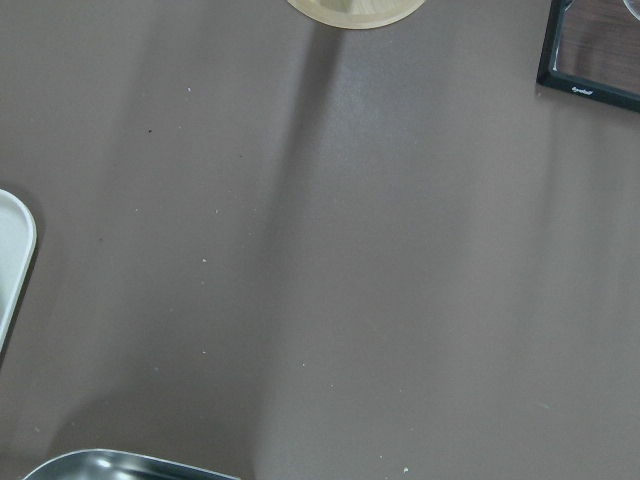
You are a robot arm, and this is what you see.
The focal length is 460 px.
point (207, 198) distance from lens = 34.1 cm
3D dist point (412, 360) to point (207, 198) = 19.0 cm
point (318, 301) / point (284, 401) distance = 7.3 cm
distance from point (612, 287) to point (19, 123) = 46.1 cm
